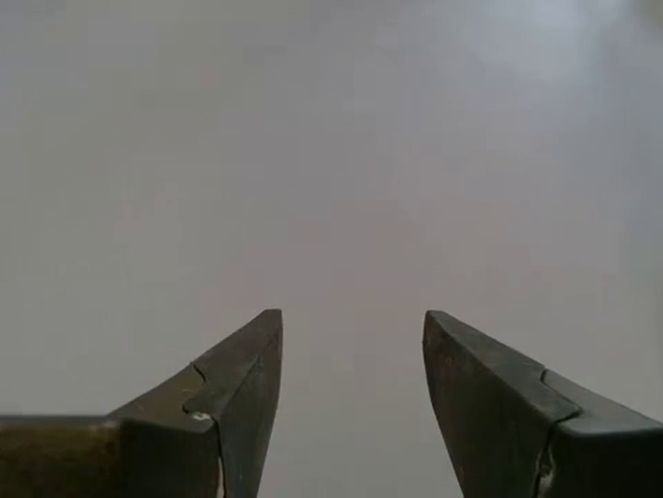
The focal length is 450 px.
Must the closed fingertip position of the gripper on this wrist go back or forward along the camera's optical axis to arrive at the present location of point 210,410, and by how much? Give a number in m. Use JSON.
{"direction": "back", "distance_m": 0.049}

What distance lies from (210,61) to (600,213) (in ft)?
0.86

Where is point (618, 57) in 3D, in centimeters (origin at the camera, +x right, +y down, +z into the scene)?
(20.8, -13.9, 33.2)

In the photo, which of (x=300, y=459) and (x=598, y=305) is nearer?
(x=300, y=459)

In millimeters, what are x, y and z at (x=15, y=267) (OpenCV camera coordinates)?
(-161, 10, 219)

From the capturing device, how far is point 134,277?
0.731ft

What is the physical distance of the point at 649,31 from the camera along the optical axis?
13.73 inches

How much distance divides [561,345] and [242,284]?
0.16 m

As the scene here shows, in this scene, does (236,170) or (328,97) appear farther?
(328,97)

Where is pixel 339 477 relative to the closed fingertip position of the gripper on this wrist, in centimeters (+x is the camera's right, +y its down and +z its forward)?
(-0.2, 7.8, 8.0)

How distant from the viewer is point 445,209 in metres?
0.26

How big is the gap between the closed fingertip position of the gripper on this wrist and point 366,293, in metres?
0.12

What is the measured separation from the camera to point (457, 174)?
270 millimetres

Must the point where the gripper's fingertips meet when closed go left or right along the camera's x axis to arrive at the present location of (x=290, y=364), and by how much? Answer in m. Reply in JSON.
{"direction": "left", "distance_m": 0.025}

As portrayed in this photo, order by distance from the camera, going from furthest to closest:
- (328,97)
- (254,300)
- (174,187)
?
(328,97), (174,187), (254,300)

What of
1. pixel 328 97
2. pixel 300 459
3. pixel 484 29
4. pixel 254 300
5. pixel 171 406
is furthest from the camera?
pixel 484 29

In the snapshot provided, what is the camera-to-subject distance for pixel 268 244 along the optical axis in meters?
0.24

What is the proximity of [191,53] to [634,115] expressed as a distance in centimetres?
30.1

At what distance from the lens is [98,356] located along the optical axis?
203 mm

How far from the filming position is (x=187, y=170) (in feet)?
0.84

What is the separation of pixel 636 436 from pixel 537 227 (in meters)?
0.23

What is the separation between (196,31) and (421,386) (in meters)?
0.28

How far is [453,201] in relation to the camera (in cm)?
26.1

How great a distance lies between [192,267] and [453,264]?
13.8 cm

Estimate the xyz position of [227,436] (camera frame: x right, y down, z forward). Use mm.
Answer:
(-14, 25, 59)

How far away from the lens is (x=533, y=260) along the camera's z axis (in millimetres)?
248

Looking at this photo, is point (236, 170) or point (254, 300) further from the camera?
point (236, 170)
